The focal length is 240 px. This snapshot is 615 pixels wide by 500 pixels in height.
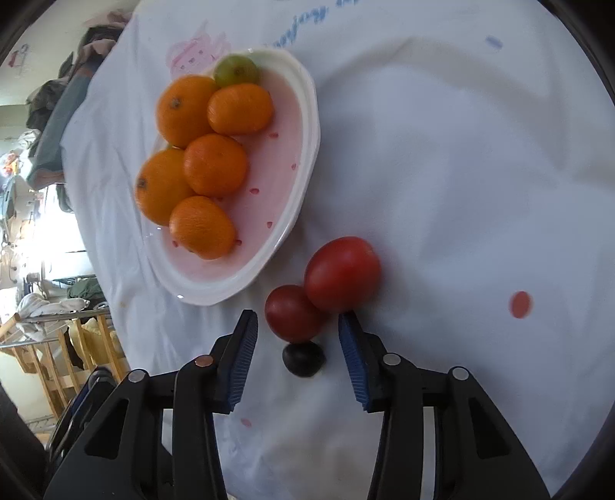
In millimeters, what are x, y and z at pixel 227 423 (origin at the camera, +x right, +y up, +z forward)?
(-64, -151, 167)

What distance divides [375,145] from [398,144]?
0.44 inches

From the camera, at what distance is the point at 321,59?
0.353 ft

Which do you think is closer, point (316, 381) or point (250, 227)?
point (316, 381)

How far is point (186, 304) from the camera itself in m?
0.187

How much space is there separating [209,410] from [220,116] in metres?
0.151

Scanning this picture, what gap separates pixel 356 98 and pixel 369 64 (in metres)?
0.025

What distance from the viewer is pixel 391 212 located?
98mm

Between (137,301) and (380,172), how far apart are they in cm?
27.6

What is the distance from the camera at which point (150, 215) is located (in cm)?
15.5

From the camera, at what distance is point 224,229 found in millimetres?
140

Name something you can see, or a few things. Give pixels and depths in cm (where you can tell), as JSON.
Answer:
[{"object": "pink-and-white plate", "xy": [308, 127], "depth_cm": 10.3}, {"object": "small dark-red fruit", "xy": [294, 314], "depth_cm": 11.5}, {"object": "larger red fruit", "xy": [342, 273], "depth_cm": 9.7}, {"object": "wooden rack", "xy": [72, 360]}]

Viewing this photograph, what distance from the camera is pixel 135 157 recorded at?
0.236m

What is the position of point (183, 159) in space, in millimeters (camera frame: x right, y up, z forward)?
(-84, 70, 150)

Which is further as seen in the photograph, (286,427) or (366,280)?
(286,427)

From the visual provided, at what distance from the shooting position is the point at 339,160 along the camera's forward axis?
4.35 inches

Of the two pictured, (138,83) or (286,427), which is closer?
(286,427)

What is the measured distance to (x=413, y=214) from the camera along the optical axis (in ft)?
0.301
